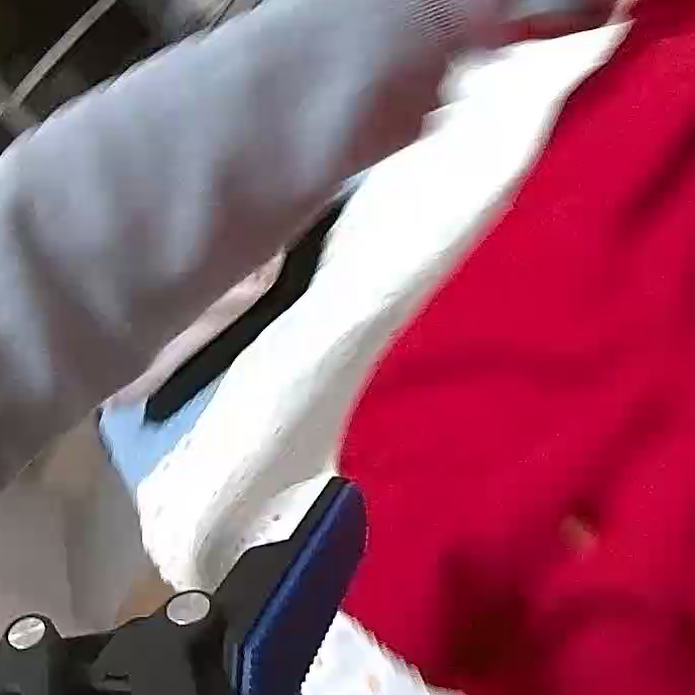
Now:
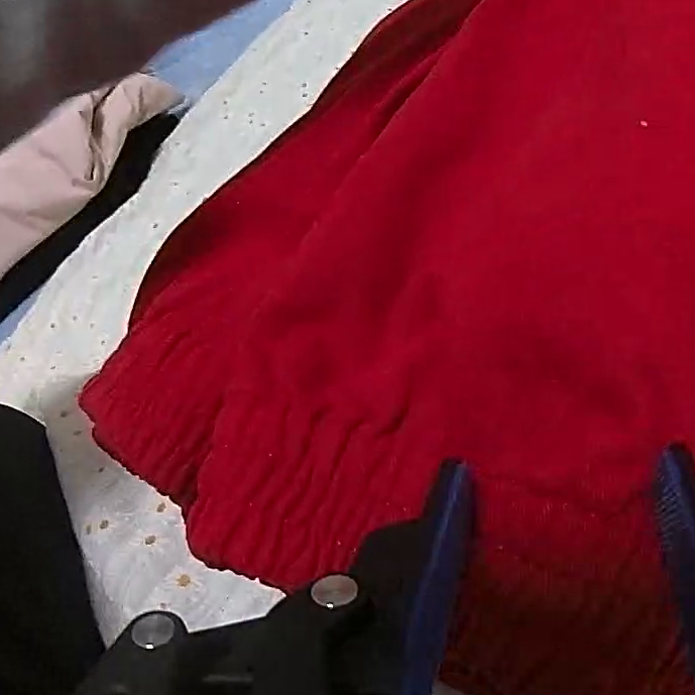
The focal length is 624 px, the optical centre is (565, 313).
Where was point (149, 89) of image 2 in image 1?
hidden
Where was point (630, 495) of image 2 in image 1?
out of view
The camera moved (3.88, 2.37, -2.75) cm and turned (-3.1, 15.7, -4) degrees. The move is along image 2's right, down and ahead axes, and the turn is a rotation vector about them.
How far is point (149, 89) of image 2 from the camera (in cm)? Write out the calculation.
Same point in image 1: hidden, so can't triangulate
Depth by eye: about 49.1 cm
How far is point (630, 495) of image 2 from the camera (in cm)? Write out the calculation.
Same point in image 1: out of view, so can't triangulate
Depth by eye: about 12.8 cm
